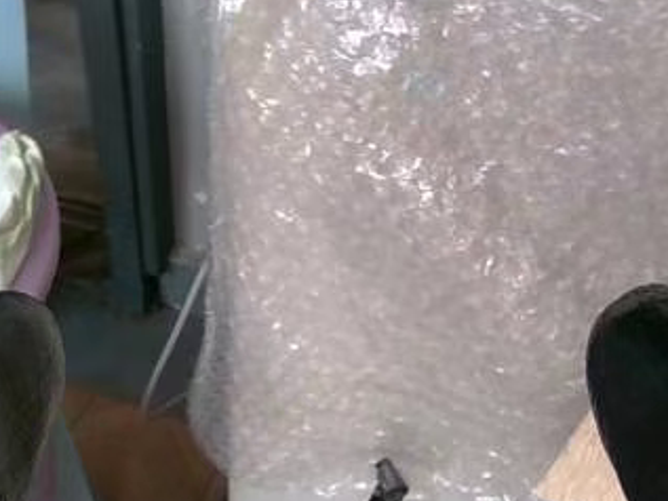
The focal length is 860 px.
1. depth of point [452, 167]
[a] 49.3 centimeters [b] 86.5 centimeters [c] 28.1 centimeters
[c] 28.1 centimeters
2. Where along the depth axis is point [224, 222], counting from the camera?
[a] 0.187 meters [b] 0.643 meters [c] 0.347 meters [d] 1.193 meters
[c] 0.347 meters
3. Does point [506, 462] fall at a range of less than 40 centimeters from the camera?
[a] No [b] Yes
[b] Yes
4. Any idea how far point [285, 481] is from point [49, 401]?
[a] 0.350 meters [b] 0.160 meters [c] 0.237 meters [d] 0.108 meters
[a] 0.350 meters
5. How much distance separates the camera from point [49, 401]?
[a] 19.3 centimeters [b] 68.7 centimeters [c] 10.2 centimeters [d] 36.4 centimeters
[c] 10.2 centimeters
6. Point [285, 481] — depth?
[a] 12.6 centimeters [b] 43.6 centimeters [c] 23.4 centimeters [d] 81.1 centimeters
[b] 43.6 centimeters
